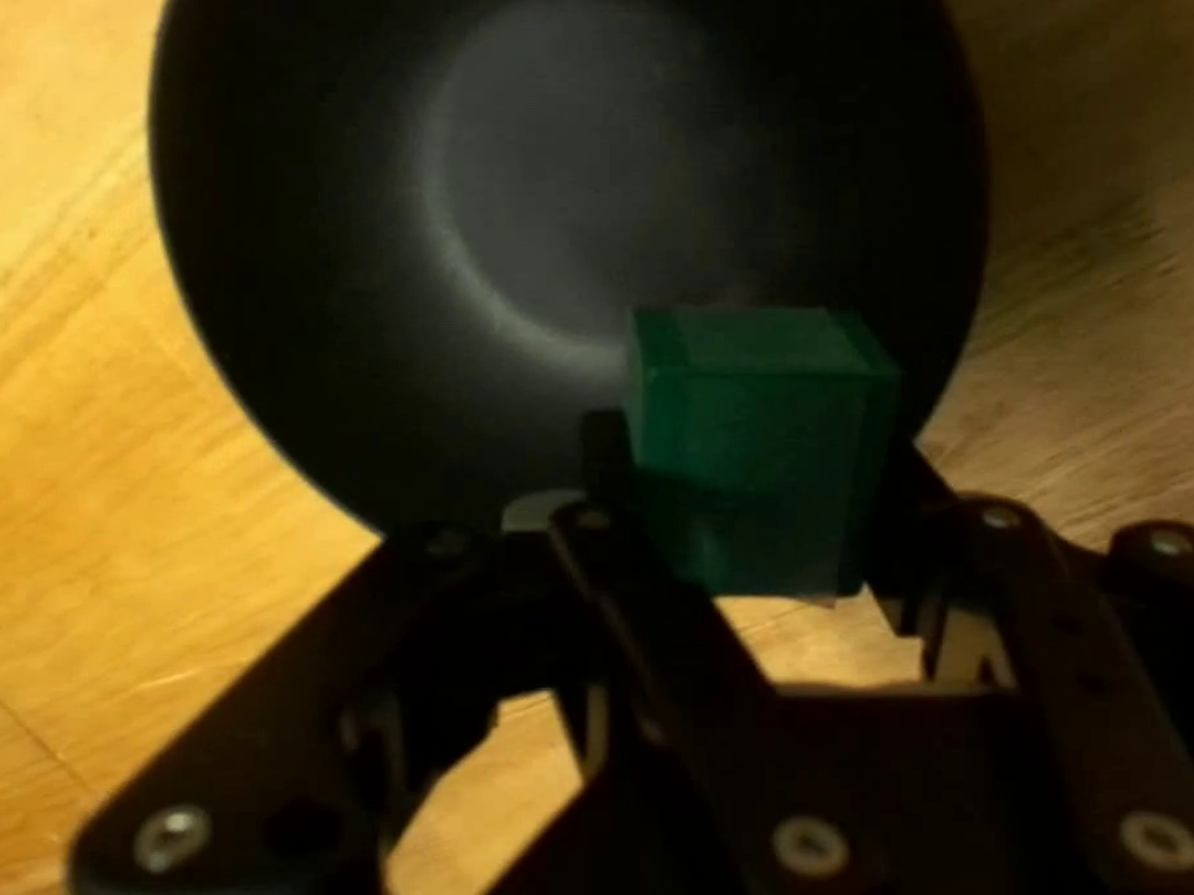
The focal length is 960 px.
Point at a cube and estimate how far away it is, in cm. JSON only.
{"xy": [757, 457], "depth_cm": 13.8}
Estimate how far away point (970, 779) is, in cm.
8.4
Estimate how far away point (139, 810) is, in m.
0.078
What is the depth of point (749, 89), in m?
0.228
